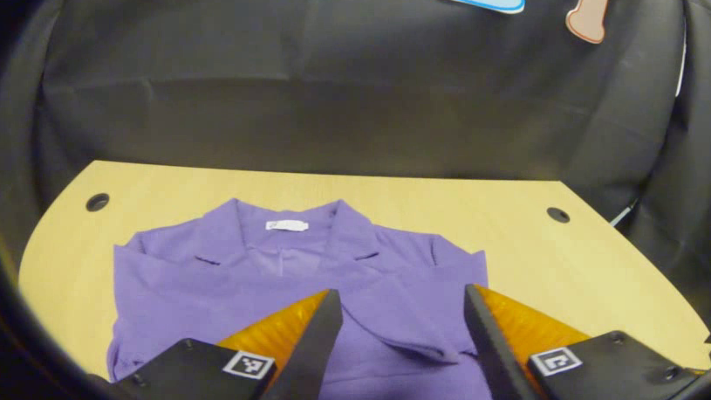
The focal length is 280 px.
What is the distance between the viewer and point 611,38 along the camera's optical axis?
30.5 centimetres

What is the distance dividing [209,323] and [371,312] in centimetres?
15.7

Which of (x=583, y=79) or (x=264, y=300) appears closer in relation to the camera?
(x=264, y=300)

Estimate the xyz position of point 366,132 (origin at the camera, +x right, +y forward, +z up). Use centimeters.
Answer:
(1.8, 48.5, 13.7)

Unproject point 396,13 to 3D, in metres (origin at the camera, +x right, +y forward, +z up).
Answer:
(0.053, 0.349, 0.336)

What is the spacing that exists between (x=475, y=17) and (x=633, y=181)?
700 millimetres

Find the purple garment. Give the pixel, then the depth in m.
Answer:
(210, 286), 0.255 m

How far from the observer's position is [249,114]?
46.3cm

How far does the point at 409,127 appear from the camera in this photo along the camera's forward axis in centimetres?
47.7

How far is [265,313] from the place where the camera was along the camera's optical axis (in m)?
0.238

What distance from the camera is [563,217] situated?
0.451m

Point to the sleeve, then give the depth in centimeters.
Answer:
(402, 316), 24.3 centimeters

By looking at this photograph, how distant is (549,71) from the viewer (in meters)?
0.389

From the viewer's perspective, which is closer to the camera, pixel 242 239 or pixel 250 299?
pixel 250 299

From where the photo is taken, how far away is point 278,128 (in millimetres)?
481

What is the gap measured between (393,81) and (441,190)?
24.9 centimetres

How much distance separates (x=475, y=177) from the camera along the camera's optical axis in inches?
22.44

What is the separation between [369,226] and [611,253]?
0.457 metres

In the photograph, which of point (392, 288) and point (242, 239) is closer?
point (392, 288)
